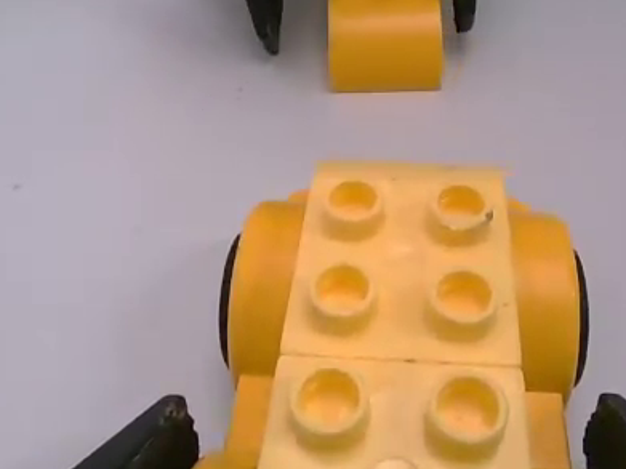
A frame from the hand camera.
<question>Can you confirm the jaws are lined up with the car located at (405, 282) to within 40 mm?
A: Yes
B: No</question>
<answer>A</answer>
<question>Can you confirm the jaws are lined up with the yellow block located at (385, 42) to within 50 mm?
A: Yes
B: No</question>
<answer>A</answer>
<question>What is the depth gap between the gripper fingertips and the yellow block located at (385, 42), along the approach direction only?
A: 247 mm
B: 376 mm
C: 107 mm
D: 162 mm</question>
<answer>C</answer>
